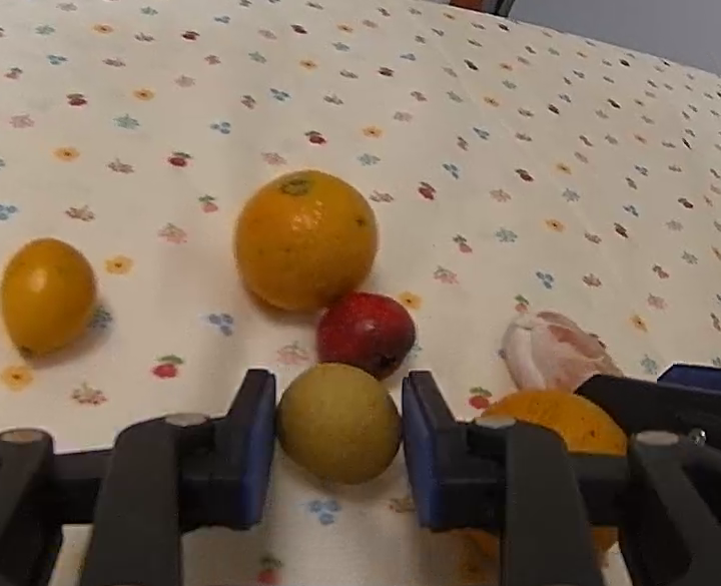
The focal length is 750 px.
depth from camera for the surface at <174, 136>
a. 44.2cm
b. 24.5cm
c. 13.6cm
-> b
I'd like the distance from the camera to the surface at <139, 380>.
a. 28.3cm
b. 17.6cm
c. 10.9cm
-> b
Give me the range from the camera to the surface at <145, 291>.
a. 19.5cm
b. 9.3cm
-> a
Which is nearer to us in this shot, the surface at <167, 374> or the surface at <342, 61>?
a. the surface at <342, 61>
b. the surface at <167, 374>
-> b
